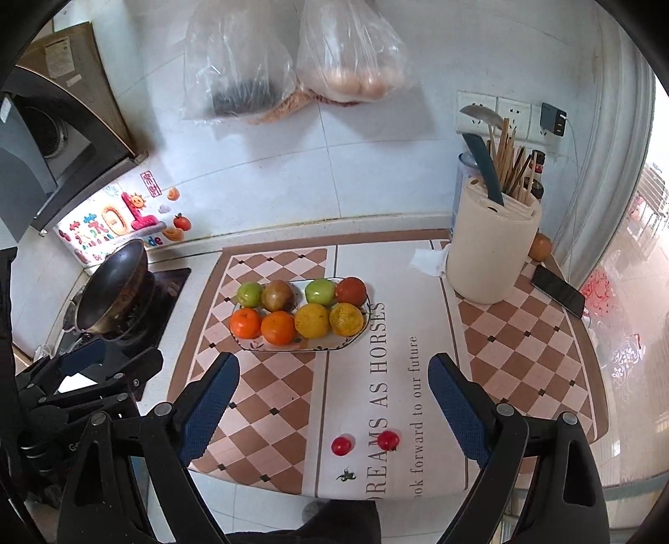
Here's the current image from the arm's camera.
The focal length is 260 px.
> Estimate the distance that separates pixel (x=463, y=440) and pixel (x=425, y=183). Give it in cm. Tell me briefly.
It comes to 55.2 cm.
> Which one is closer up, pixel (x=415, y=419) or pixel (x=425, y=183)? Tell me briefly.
Pixel (x=415, y=419) sits closer.
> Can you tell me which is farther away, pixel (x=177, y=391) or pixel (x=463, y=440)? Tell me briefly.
Pixel (x=177, y=391) is the farther one.
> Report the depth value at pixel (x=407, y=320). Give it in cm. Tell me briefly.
Estimated at 46.2 cm.
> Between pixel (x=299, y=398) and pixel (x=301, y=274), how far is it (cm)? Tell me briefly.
About 27.9 cm.
